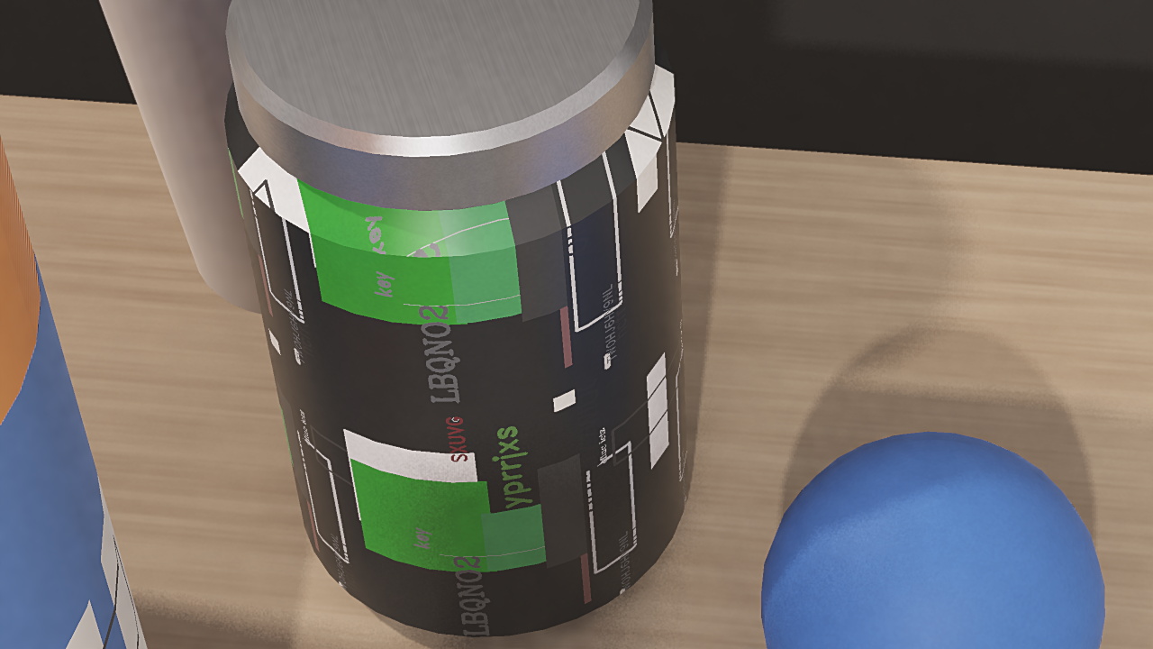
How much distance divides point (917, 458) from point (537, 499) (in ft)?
0.211

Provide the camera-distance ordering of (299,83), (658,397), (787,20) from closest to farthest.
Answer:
(299,83) < (658,397) < (787,20)

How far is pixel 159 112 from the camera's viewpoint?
1.628 ft

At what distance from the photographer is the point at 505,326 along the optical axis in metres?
0.412

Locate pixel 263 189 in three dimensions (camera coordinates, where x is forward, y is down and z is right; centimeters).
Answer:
(41.0, -2.1, -4.9)

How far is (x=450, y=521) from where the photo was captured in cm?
44.5

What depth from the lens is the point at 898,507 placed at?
0.419 m

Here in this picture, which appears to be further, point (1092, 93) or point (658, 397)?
point (1092, 93)

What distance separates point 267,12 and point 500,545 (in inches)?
3.97

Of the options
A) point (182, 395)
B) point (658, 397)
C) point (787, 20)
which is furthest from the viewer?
point (787, 20)

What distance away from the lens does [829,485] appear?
0.431 meters

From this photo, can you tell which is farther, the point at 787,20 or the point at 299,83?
the point at 787,20

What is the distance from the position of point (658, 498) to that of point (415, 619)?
1.89 inches

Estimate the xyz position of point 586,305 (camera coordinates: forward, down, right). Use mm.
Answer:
(417, -3, 2)

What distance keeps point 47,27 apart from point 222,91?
1.070 feet

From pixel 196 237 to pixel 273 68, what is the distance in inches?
5.14

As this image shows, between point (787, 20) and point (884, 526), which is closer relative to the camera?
point (884, 526)

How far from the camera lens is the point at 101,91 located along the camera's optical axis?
807mm

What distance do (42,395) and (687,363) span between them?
21.8cm

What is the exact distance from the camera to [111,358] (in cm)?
52.8

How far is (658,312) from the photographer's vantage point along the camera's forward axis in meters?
0.437

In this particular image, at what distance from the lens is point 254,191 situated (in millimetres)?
411

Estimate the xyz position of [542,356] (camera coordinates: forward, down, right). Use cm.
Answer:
(41.9, 0.5, -0.5)
